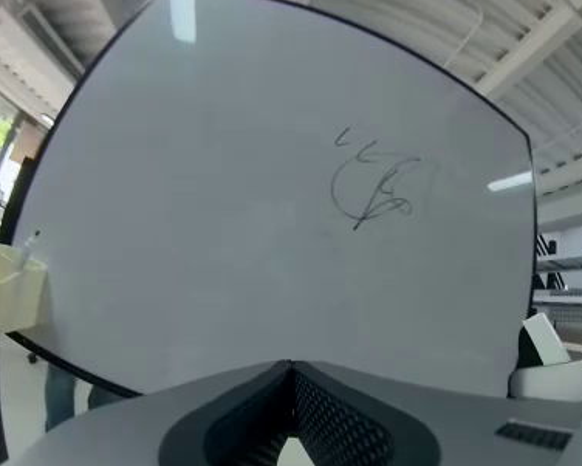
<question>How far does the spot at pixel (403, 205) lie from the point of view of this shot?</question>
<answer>Looks like 0.412 m.</answer>
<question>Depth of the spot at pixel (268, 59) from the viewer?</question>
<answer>Maybe 0.415 m.</answer>
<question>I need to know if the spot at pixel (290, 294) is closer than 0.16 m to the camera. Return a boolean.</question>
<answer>False</answer>
